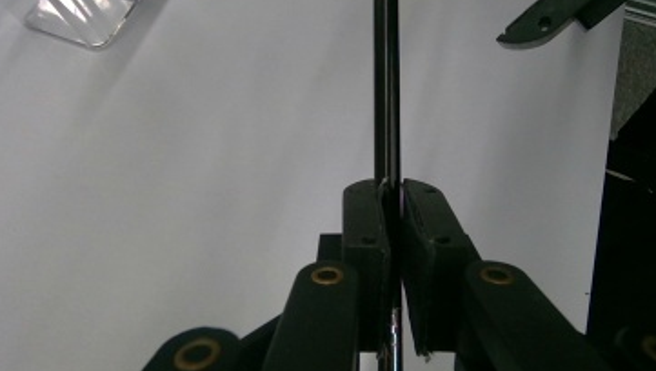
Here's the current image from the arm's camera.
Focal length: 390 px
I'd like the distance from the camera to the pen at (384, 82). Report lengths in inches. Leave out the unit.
3.6

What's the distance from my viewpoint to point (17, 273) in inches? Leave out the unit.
7.8

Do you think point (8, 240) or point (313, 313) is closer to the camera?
point (313, 313)

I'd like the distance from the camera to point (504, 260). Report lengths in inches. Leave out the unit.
7.6

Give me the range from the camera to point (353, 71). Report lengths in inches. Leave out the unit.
9.3

